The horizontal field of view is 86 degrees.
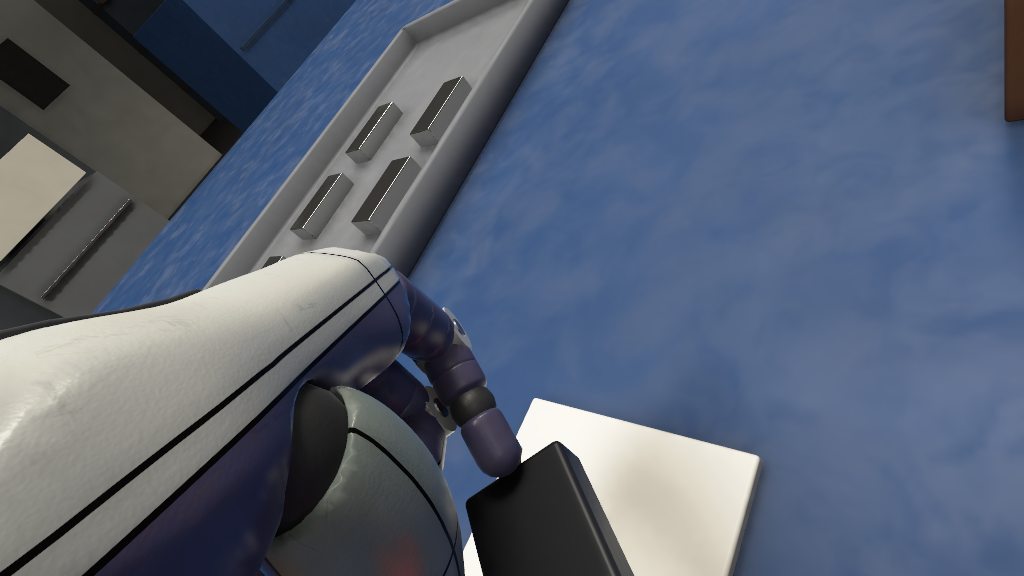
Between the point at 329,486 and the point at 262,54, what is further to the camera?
the point at 262,54

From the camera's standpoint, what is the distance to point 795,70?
37.1 centimetres

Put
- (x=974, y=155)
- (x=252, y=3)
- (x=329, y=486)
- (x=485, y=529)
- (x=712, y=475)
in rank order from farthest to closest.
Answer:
(x=252, y=3) > (x=974, y=155) > (x=712, y=475) > (x=485, y=529) > (x=329, y=486)

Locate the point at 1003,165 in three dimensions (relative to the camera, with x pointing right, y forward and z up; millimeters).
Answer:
(228, 254, 57)

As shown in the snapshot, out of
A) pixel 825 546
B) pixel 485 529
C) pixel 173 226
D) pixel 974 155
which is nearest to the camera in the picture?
pixel 485 529

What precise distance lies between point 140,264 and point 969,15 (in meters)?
1.376

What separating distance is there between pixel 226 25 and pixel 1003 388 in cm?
317.6

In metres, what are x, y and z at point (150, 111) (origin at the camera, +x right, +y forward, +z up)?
(-3.890, 5.877, 1.899)

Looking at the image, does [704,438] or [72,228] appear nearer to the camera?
[704,438]

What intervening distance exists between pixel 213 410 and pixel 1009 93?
0.341m

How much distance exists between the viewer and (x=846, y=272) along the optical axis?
0.266 metres

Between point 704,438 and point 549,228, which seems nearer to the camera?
point 704,438

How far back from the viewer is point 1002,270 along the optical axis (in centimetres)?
22.8

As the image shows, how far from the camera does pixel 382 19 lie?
124.3 centimetres

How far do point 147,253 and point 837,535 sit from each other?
137.1 centimetres

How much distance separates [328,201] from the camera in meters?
0.667

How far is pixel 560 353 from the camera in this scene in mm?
341

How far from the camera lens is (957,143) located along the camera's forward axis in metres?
0.273

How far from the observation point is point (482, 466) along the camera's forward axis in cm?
15.4

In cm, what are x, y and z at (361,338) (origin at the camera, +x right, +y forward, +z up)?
(-2.8, 10.1, -0.9)

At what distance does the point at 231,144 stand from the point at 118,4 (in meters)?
2.443

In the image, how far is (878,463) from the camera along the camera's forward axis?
0.213 meters

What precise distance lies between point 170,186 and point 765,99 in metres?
6.965
